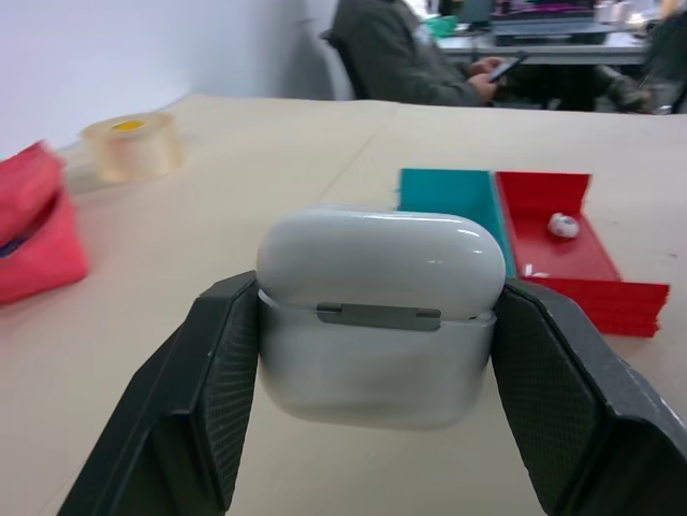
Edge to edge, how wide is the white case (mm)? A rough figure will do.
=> about 47 millimeters
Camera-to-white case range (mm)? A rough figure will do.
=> about 83 millimeters
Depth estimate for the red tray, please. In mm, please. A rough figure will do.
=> about 336 millimeters
